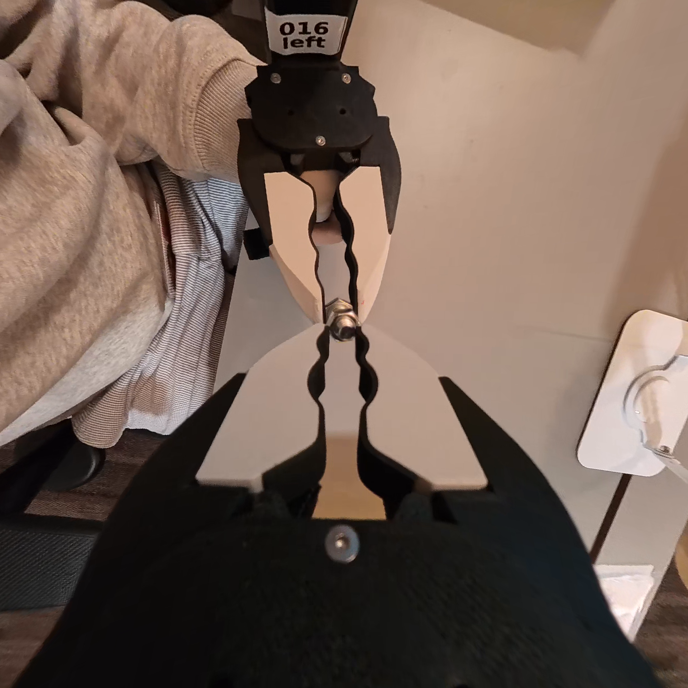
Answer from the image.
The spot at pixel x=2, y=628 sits 1043 mm from the camera.
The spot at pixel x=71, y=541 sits 266 mm from the camera.
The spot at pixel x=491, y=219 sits 320 mm from the camera.
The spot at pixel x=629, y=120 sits 326 mm from the camera.
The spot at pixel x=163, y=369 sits 351 mm from the camera.
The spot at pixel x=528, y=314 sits 350 mm from the camera.
